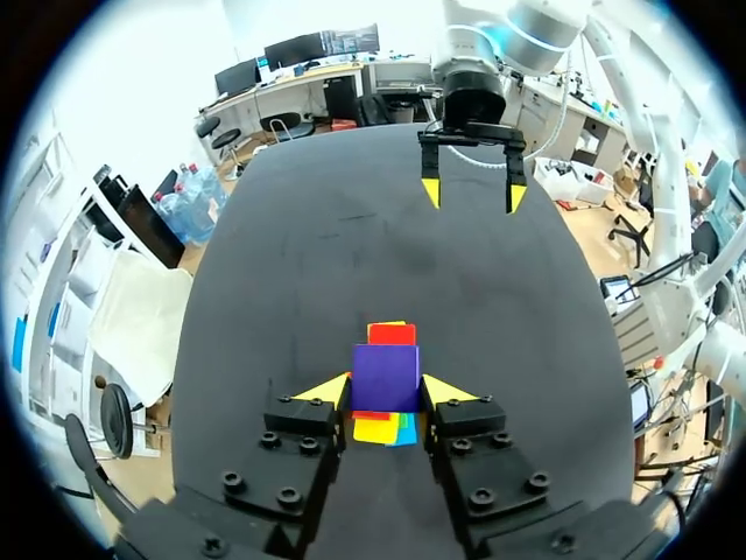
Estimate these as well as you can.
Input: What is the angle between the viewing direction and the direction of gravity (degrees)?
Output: approximately 32 degrees
